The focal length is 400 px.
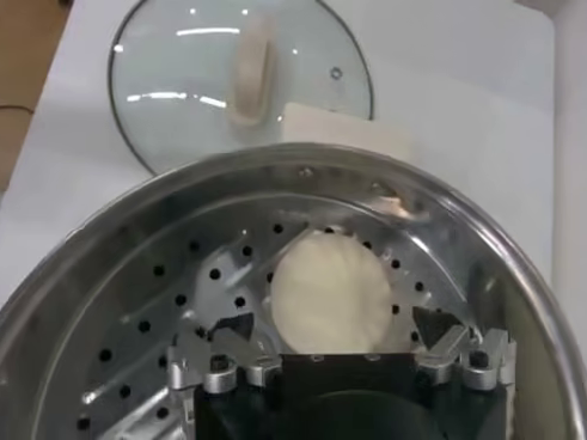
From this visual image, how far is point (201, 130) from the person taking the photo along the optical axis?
419 millimetres

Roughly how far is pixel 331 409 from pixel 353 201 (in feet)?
0.48

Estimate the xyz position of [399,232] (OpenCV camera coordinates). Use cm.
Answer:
(7.1, 0.8, 25.8)

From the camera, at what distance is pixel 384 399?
0.13m

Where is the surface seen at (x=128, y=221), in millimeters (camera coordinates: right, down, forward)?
(-95, 1, 235)

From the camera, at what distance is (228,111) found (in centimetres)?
42.3

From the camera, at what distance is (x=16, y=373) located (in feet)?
0.69

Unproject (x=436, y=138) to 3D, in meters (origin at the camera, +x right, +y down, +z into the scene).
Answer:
(0.174, -0.099, 0.469)

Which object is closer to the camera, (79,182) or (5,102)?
(79,182)

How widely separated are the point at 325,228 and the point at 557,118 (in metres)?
0.44

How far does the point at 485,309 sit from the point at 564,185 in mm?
332

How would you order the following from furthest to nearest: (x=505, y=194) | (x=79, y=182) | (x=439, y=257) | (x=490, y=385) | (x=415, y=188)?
1. (x=505, y=194)
2. (x=79, y=182)
3. (x=439, y=257)
4. (x=415, y=188)
5. (x=490, y=385)

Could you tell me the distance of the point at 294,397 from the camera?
141mm

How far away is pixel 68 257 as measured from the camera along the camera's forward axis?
0.711 ft

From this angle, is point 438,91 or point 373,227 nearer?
point 373,227

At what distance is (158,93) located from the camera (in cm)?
42.2

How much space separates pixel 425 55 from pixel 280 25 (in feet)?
0.60

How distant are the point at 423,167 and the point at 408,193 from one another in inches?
10.30

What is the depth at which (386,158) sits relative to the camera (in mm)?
205

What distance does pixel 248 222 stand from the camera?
0.26 m

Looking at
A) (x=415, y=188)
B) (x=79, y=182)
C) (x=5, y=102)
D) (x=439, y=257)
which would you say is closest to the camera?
(x=415, y=188)

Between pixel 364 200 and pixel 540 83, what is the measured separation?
0.43 m
